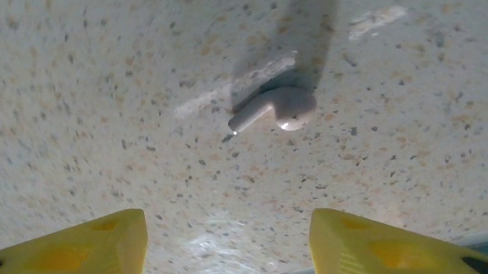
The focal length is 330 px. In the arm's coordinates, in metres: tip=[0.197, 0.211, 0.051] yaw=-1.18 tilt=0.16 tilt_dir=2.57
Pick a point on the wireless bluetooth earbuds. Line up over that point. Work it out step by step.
Wireless bluetooth earbuds: at (276, 109)
Going straight down, the gripper lands at: (240, 134)
Error right in the image ≈ 0.012 m
Error up in the image ≈ 0.018 m
Image right, in the arm's axes = (cos(yaw), sin(yaw)) = (cos(-1.18), sin(-1.18)) = (0.381, -0.925)
Image up, in the arm's axes = (-sin(yaw), cos(yaw)) = (0.925, 0.381)
Move = error right * image right + error up * image up = 0.012 * (0.381, -0.925) + 0.018 * (0.925, 0.381) = (0.021, -0.004) m
Goal = tip + move = (0.197, 0.211) + (0.021, -0.004) = (0.218, 0.207) m
Distance to move = sqrt(0.021^2 + (-0.004)^2) = 0.021 m
Lined up before the move (within 0.02 m)? 0.021 >= 0.02, so no
